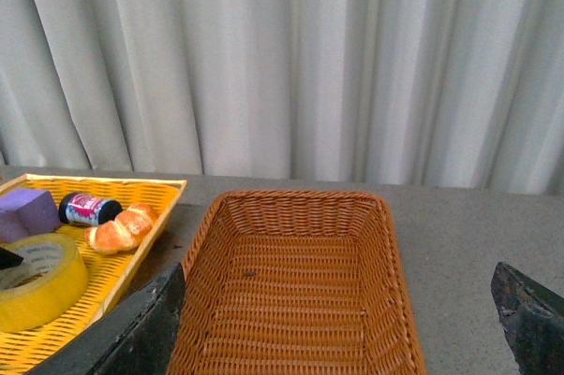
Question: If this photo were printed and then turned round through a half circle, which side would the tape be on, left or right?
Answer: Right.

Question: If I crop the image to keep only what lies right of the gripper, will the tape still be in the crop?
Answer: No.

